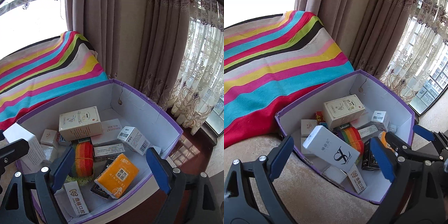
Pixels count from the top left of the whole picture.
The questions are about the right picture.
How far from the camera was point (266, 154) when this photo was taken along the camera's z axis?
11.0cm

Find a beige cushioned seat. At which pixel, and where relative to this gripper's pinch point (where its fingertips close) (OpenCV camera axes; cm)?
(300, 194), offset (-3.0, 5.3, -5.4)

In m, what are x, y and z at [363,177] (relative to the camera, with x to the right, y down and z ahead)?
(0.073, 0.176, 0.238)

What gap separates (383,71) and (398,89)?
0.24m

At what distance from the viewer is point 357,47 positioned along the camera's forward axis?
80.8 cm

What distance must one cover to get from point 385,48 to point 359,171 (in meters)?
0.86

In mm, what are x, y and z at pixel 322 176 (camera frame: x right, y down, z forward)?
(-18, 88, 126)

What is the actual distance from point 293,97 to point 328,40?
0.892 ft

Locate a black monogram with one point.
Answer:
[341,156]

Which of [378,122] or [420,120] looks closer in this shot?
[378,122]

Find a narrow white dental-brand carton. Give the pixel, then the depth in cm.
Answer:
[356, 179], 21.0 cm

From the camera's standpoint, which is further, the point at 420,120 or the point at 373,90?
the point at 420,120

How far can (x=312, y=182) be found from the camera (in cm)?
10.0

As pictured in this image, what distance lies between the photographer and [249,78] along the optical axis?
19.8cm

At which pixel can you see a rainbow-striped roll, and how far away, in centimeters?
(352, 137), 24.7 centimeters

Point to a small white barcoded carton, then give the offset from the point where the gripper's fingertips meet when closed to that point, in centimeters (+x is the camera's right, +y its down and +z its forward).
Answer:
(381, 119), offset (13.4, -0.7, 15.3)

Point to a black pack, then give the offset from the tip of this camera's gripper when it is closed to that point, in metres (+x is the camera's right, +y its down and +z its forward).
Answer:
(370, 158), offset (0.091, 0.086, 0.104)

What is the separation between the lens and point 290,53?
0.32m

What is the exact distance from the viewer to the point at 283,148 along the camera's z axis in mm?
85

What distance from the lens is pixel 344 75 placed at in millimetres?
280

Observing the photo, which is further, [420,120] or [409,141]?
[420,120]

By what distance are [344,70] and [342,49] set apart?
0.56 meters

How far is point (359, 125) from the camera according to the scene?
11.68 inches
